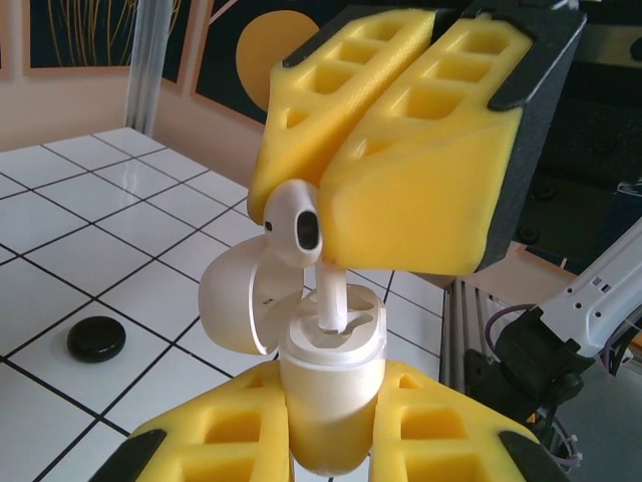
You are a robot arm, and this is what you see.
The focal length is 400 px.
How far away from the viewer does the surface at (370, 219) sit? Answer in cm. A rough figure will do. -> 7 centimeters
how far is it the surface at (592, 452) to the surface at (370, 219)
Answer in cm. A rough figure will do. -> 63 centimeters
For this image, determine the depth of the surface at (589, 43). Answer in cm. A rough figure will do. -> 10 centimeters
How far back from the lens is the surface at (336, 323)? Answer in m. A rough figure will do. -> 0.07 meters
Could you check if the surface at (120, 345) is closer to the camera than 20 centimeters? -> no
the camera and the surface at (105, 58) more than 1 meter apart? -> no
